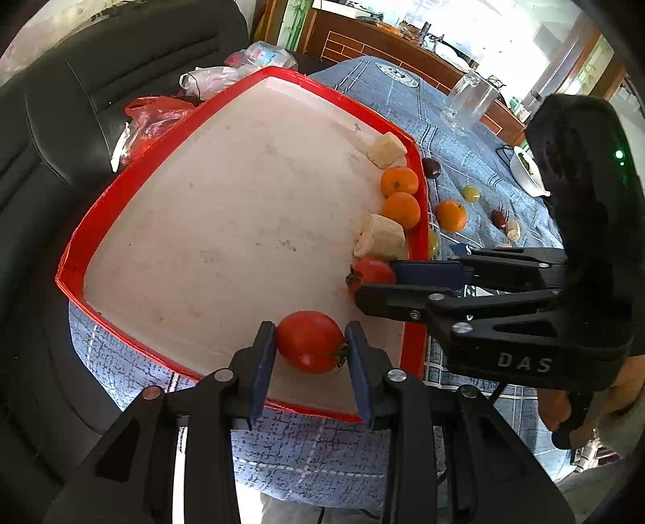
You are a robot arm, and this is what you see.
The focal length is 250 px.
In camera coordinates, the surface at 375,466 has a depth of 0.116 meters.
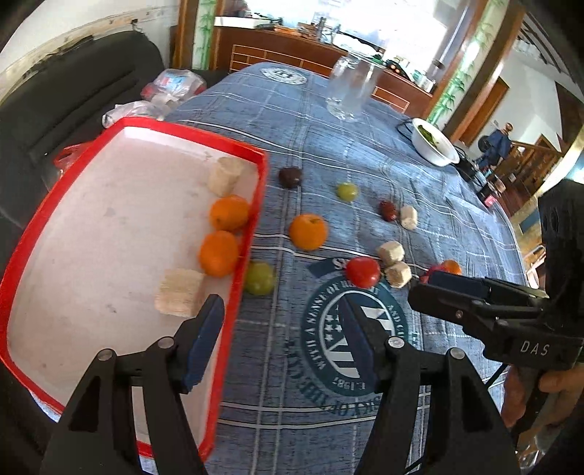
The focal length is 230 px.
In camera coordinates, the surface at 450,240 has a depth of 0.293 meters.
